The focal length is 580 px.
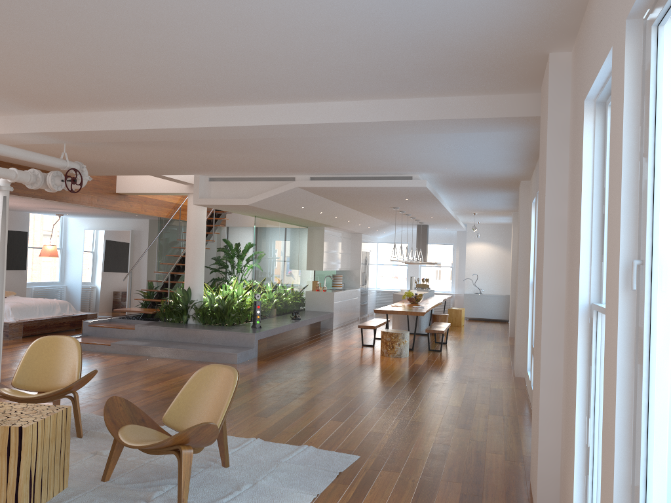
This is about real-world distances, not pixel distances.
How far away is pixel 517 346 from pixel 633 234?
6433 millimetres

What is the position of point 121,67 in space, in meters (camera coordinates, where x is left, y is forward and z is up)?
(1.49, 4.05, 1.28)

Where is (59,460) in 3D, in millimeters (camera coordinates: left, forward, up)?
(1709, 3604, -1299)

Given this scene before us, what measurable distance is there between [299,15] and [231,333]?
21.3 feet

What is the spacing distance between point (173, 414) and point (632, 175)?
10.8 feet

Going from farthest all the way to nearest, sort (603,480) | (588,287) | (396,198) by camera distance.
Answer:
1. (396,198)
2. (588,287)
3. (603,480)

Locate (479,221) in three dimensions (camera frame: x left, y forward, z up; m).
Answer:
(-3.83, 15.39, 0.81)

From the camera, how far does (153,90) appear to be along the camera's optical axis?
4568mm

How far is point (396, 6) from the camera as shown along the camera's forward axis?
2.94 metres

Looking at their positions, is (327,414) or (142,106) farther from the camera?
(327,414)

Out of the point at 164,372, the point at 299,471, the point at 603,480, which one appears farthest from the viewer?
the point at 164,372

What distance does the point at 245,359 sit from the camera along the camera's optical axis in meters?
8.47

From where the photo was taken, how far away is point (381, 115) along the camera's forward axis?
462 cm

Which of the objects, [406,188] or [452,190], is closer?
[406,188]

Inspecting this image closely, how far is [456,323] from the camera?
14.3 metres

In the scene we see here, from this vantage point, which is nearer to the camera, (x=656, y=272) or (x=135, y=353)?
(x=656, y=272)

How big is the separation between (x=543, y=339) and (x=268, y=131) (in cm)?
295

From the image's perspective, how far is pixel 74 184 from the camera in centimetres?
613

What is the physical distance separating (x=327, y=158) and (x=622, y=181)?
201 inches

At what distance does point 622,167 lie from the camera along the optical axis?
6.26 feet

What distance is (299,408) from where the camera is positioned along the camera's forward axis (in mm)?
5887

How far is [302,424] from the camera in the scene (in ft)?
17.5

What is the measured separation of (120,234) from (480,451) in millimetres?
11264
